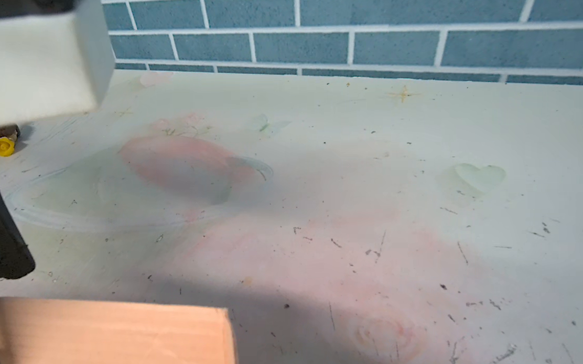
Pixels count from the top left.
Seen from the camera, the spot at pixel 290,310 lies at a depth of 22 centimeters.
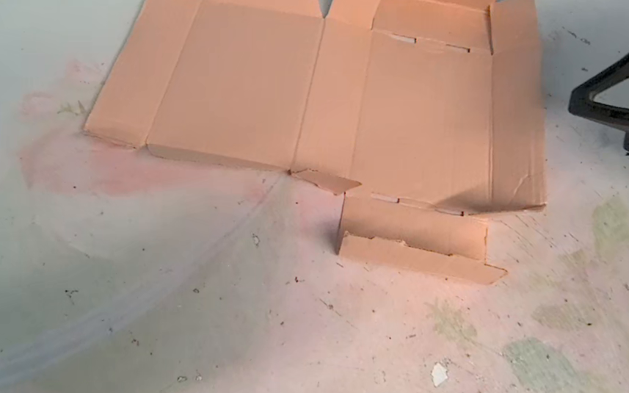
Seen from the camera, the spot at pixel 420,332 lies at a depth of 30 centimeters.
